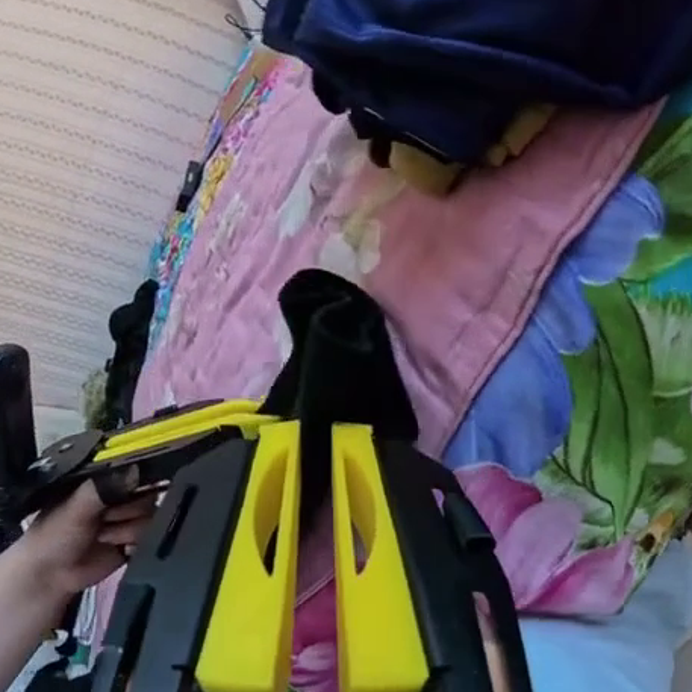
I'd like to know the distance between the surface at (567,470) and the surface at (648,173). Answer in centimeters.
My estimate is 12.3 centimeters.
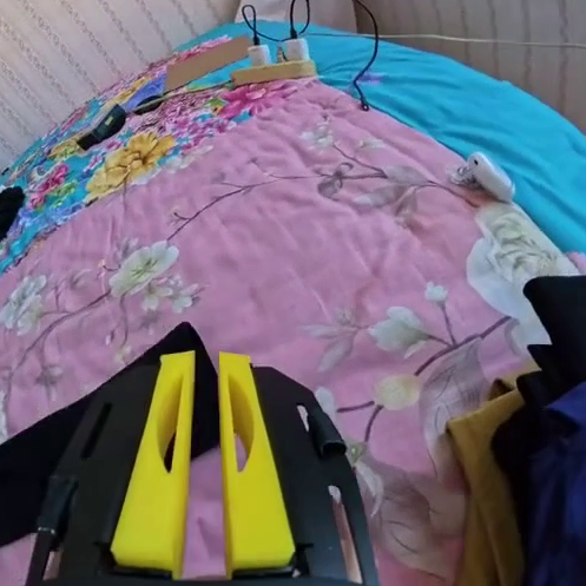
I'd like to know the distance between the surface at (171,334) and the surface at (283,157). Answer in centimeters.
My estimate is 28.9 centimeters.
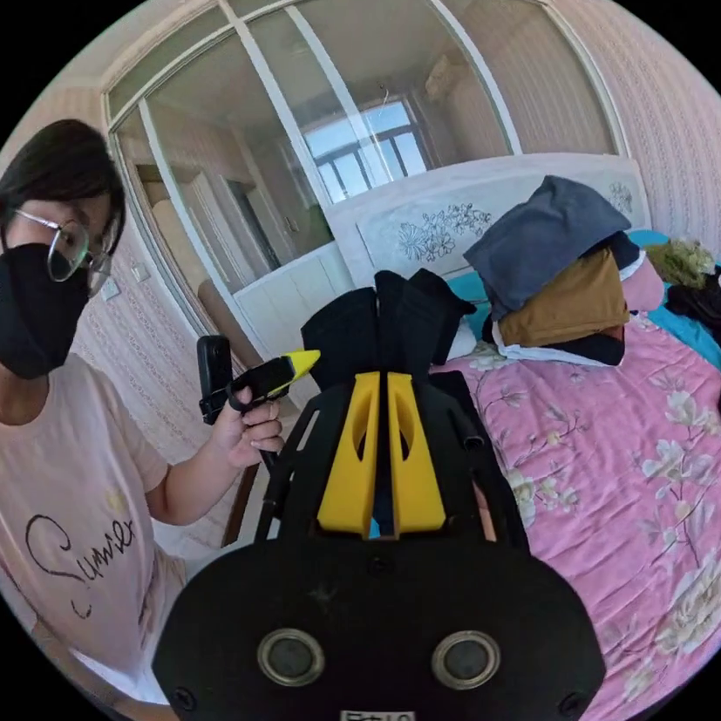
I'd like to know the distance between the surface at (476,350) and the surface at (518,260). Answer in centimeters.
My estimate is 29.3 centimeters.
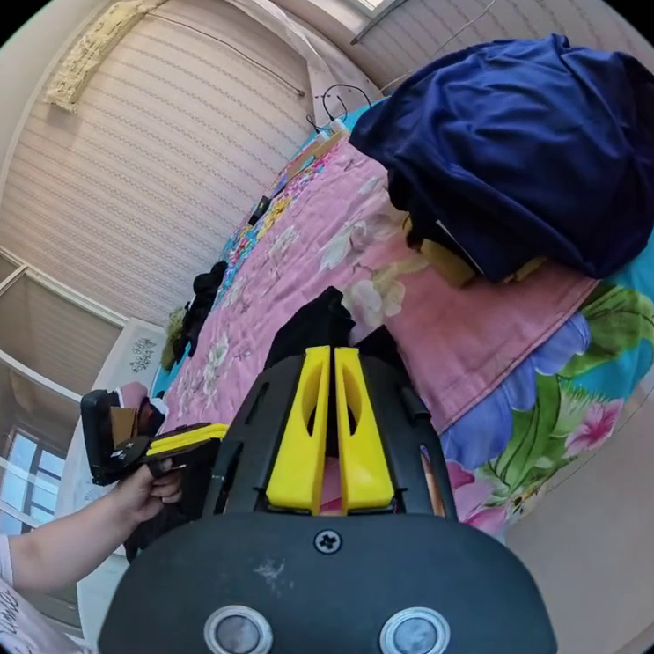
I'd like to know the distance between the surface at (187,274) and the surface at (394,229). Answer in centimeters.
My estimate is 215.8 centimeters.
